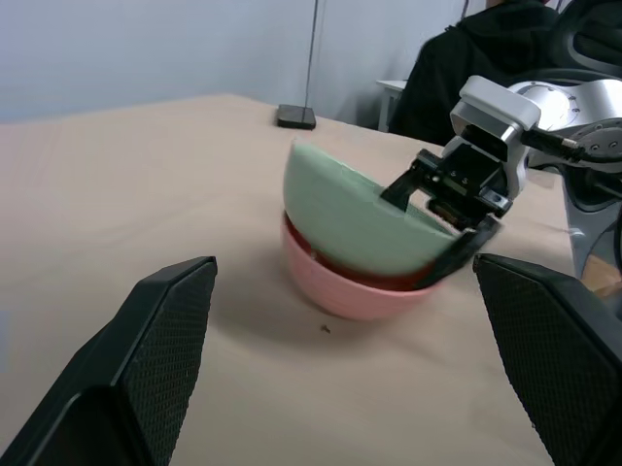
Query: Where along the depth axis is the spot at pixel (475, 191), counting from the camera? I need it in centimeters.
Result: 25.1 cm
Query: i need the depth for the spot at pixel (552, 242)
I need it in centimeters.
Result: 48.3 cm
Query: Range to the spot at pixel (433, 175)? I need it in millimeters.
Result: 268 mm
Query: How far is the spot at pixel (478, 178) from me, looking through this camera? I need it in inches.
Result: 9.9 in
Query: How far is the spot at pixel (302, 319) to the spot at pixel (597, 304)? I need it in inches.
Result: 9.5 in
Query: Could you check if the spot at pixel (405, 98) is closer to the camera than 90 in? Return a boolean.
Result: true
